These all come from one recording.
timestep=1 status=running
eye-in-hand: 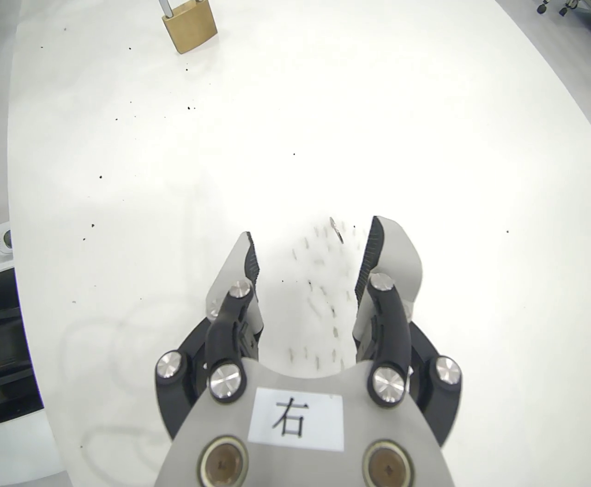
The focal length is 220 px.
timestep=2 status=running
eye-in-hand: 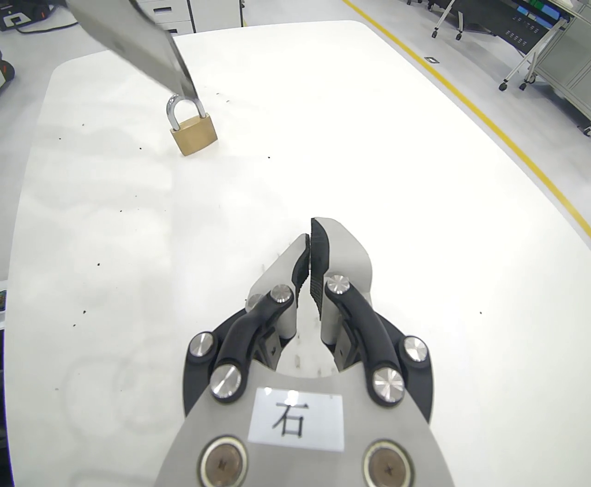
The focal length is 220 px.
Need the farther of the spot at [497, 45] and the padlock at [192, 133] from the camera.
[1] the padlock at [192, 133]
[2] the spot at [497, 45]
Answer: 2
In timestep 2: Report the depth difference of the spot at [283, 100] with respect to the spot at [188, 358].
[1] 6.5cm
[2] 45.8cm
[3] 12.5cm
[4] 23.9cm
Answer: 4
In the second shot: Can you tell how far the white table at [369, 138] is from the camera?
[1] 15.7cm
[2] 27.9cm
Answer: 2
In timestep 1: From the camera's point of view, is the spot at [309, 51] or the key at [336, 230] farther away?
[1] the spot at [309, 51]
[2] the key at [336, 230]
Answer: 1
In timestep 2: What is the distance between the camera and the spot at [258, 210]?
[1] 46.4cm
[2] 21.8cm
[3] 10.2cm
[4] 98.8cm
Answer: 2
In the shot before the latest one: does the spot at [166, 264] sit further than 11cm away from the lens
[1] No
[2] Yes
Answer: 2
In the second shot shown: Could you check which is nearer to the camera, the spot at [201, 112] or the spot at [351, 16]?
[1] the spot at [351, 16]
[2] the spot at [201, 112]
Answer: 2
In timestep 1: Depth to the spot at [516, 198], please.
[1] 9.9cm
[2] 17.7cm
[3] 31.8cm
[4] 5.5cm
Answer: 2
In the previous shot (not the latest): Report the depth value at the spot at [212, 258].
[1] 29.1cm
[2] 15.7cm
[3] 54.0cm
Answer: 2
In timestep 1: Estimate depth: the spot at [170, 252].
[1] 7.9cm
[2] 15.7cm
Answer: 2
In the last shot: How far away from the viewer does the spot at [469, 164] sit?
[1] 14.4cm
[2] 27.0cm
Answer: 2
